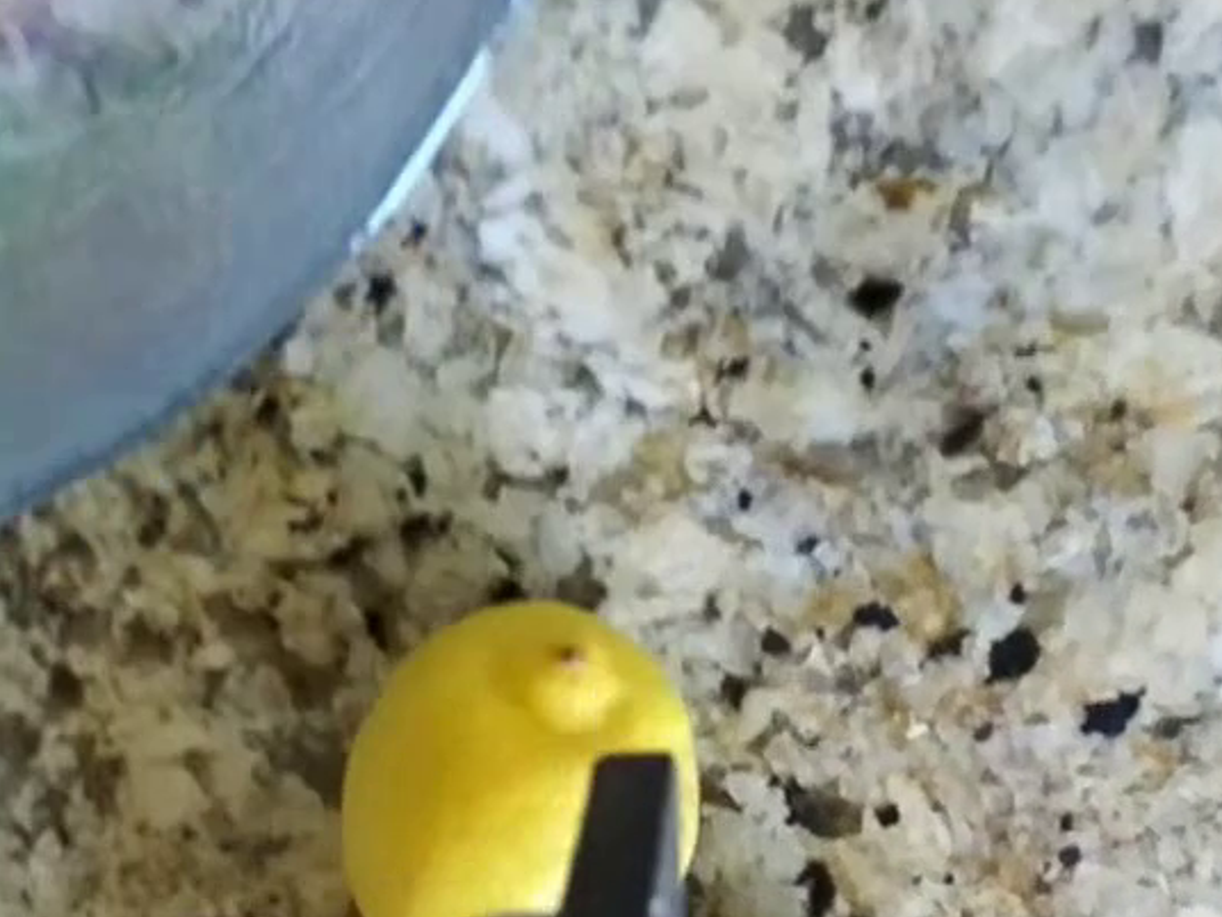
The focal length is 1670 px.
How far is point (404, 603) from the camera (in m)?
0.31
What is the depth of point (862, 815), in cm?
32.4
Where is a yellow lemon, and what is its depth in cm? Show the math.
Pixel: (527, 694)
Edges: (343, 809), (686, 716)
Size in the image = √((686 - 343)² + (809 - 716)²) = 355 px
True size ≈ 5.9 cm
Depth = focal length · true size / size in the image = 1670 · 5.9 / 355 = 27.8 cm
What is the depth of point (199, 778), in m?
0.33
